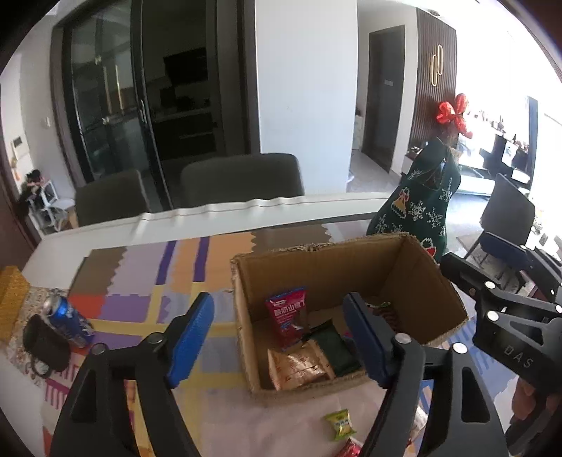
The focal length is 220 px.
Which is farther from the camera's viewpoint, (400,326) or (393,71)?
(393,71)

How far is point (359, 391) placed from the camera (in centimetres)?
23.2

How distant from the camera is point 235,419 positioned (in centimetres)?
20.7

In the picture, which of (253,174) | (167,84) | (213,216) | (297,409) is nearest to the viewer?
(297,409)

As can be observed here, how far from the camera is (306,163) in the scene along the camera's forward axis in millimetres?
1352

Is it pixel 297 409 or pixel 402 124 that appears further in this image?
pixel 402 124

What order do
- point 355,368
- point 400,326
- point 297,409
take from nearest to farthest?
point 297,409, point 355,368, point 400,326

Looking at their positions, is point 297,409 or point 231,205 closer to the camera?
point 297,409

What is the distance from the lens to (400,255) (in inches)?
10.76

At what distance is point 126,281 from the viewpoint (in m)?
0.386

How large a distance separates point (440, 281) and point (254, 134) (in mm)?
1227

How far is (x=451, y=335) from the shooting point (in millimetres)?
148

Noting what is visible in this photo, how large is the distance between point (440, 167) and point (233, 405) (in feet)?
1.666

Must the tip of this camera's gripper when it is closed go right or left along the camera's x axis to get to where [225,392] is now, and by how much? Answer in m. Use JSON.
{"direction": "left", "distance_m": 0.073}

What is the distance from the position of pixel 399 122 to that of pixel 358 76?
137.8 centimetres

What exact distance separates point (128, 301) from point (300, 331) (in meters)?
0.338

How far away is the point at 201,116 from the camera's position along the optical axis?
2.610 meters

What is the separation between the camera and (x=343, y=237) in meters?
0.482

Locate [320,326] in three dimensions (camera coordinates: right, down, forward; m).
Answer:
(0.064, 0.132, 0.303)

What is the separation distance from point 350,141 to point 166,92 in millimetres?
2979

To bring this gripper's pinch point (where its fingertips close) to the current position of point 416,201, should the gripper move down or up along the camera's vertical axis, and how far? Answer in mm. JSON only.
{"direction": "up", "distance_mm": 99}

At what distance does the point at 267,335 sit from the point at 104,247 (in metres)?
0.531

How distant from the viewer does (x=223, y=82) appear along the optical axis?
3.575 feet

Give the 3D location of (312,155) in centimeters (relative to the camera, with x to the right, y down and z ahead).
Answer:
(22.4, -54.2, 131.7)

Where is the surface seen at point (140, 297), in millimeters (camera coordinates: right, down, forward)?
(-274, 117, 355)

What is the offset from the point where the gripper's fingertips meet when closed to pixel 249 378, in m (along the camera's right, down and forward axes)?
(-0.021, 0.068, 0.003)

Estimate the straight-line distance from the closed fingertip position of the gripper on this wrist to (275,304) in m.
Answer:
0.151
